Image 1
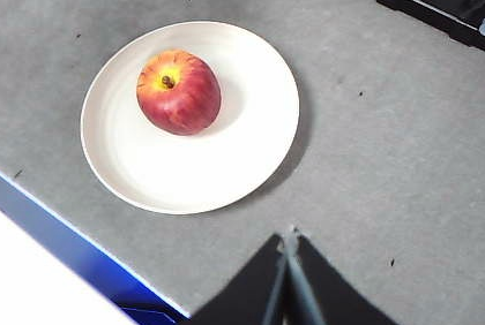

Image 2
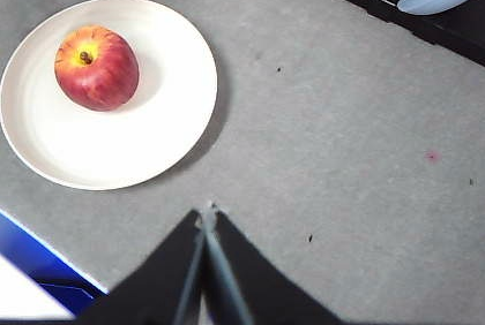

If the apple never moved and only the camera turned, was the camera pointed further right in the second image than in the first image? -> Yes
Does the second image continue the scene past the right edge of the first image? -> Yes
